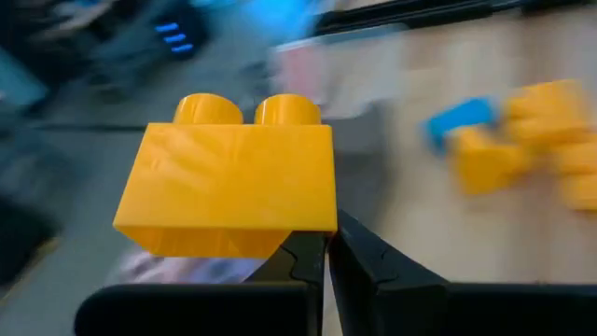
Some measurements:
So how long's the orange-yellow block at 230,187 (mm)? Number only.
68
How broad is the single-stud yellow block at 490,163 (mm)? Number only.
59
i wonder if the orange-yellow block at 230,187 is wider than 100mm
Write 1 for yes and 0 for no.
0
